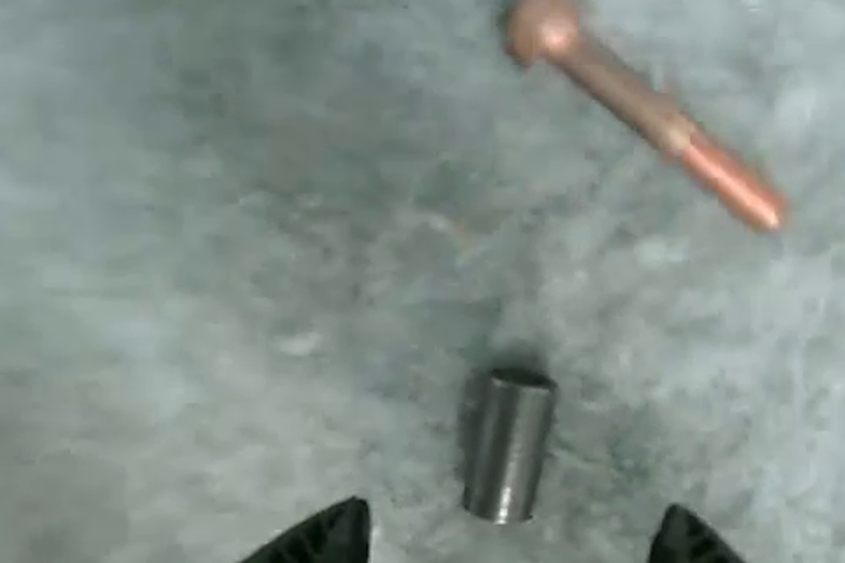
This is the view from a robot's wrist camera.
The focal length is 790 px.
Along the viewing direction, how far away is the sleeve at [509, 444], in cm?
~17.6 centimetres
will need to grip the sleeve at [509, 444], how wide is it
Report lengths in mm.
~16 millimetres
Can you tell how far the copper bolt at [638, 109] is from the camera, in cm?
~17.0 centimetres
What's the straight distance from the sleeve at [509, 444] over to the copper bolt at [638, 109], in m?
~0.077 metres
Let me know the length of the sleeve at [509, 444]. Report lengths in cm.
~3.6 centimetres
